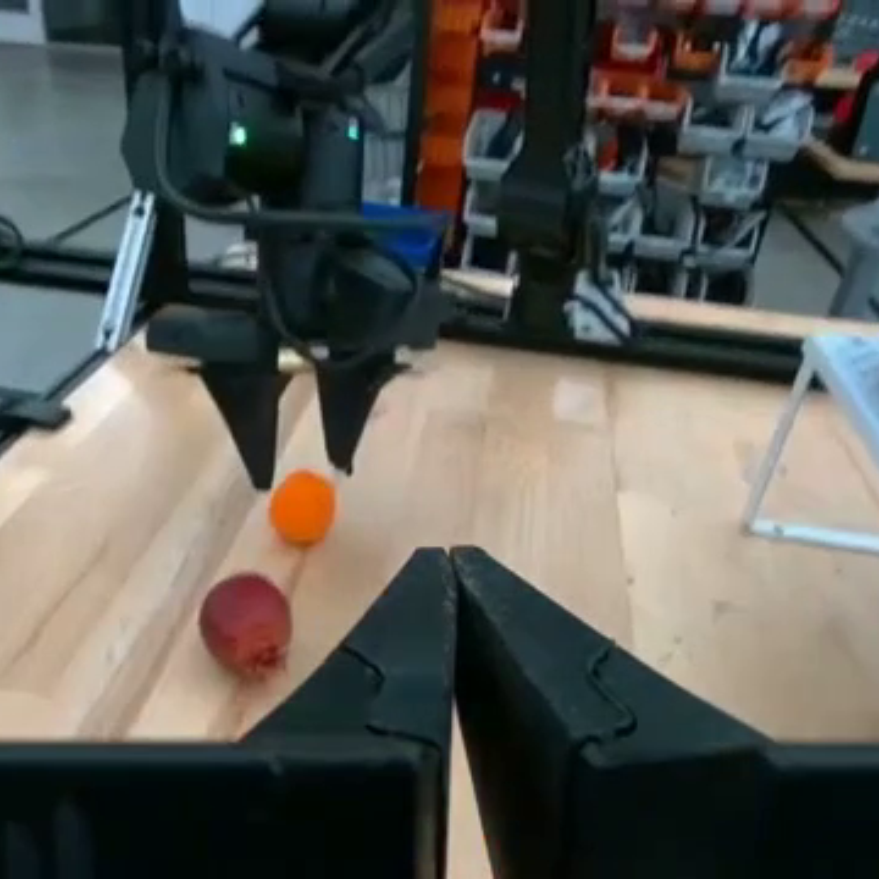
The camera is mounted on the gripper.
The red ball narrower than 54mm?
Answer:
Yes.
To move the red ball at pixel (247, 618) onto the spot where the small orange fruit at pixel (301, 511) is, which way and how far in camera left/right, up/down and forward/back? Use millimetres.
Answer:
18mm right, 43mm up, 90mm forward.
